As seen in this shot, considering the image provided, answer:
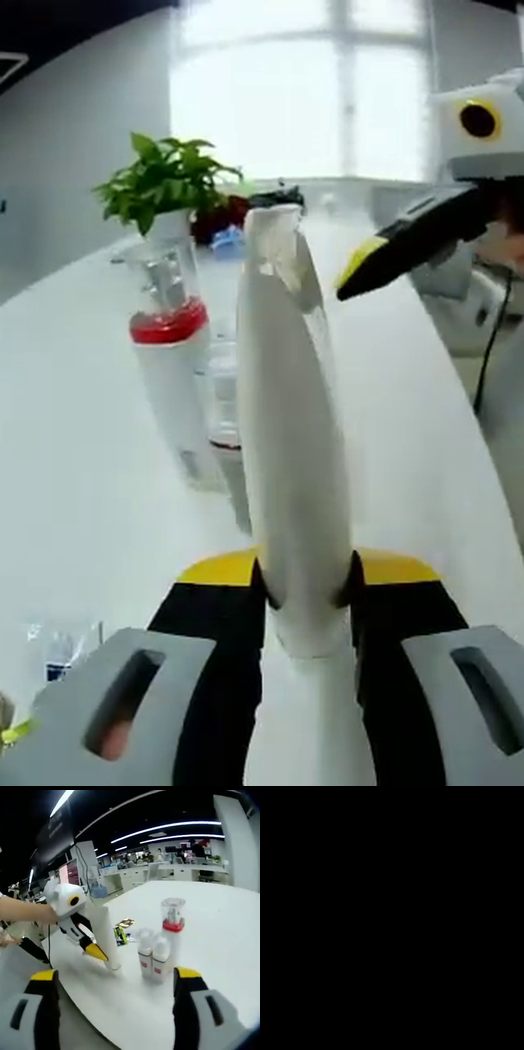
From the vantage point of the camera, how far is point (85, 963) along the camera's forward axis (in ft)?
1.021

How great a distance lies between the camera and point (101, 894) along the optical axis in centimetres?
361.9

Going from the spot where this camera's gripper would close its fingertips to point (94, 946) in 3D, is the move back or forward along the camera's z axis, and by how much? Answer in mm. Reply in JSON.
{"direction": "forward", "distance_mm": 86}

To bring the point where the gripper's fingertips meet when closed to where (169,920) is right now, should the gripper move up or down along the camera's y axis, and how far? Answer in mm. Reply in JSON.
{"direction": "up", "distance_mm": 53}

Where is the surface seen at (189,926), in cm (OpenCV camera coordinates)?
(21.9, 2.5, 37.7)

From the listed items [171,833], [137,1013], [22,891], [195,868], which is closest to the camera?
[137,1013]

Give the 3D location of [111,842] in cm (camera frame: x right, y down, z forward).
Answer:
(-77.1, -369.3, 442.5)

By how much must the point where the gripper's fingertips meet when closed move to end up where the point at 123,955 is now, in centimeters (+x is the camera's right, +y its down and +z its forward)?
(-1.2, 5.0, 19.4)

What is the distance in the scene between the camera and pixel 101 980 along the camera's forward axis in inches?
9.93

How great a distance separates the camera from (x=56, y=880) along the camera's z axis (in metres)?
0.187

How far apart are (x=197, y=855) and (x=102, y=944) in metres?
4.565

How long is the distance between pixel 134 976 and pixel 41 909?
28.4 cm

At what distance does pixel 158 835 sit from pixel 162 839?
9.59 inches

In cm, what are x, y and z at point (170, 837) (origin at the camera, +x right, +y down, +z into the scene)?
(210.2, -389.8, 412.6)

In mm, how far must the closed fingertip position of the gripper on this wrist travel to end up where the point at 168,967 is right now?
121

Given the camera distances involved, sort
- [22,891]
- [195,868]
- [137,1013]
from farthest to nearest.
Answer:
[22,891] → [195,868] → [137,1013]

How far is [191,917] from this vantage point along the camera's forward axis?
1.385 feet

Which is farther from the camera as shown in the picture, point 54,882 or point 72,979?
point 72,979

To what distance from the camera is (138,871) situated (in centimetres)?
252.2

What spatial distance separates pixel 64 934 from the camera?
0.501 metres

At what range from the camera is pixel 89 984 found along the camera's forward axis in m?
0.243

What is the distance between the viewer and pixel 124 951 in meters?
0.339

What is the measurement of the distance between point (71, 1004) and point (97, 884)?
12.798 feet

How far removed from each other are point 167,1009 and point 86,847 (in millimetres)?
5323

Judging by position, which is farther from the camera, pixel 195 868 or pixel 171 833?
pixel 171 833

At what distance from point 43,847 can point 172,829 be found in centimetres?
558.6

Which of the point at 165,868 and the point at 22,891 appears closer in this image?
the point at 165,868
